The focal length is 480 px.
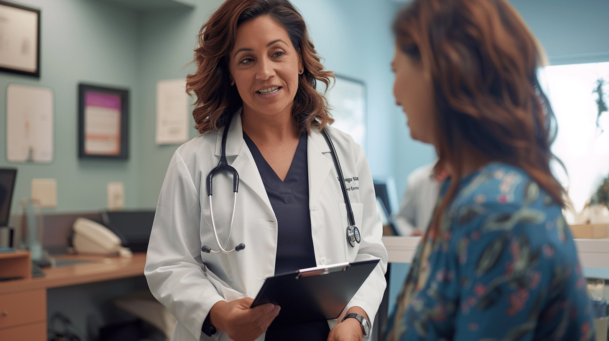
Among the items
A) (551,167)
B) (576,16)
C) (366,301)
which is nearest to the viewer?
(551,167)

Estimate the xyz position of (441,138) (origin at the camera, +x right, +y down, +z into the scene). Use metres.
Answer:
(0.16, -0.04, 0.57)

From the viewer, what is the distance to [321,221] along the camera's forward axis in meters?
1.20

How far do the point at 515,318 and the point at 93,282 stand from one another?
2.67m

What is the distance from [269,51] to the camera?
121 cm

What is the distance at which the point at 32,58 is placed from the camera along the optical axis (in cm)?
270

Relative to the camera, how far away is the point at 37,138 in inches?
107

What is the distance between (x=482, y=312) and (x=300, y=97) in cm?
99

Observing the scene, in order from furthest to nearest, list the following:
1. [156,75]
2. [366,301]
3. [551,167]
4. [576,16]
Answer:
[156,75] > [576,16] > [366,301] > [551,167]

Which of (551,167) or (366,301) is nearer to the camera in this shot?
(551,167)

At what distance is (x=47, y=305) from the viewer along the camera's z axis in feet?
7.73

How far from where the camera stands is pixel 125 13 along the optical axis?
3.13m

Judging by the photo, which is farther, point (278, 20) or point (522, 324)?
point (278, 20)

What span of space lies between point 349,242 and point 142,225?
196 centimetres

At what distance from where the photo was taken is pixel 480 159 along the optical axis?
55 centimetres

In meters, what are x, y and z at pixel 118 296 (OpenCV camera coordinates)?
(-1.07, 0.73, 2.78)

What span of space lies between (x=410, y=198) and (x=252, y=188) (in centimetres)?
158

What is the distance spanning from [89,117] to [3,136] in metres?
0.50

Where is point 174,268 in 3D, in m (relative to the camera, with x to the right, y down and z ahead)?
(-0.30, 0.23, 1.13)

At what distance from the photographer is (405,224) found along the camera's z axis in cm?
226

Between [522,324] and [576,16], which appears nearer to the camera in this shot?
[522,324]

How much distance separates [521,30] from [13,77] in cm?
280

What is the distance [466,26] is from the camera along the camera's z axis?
1.75 feet
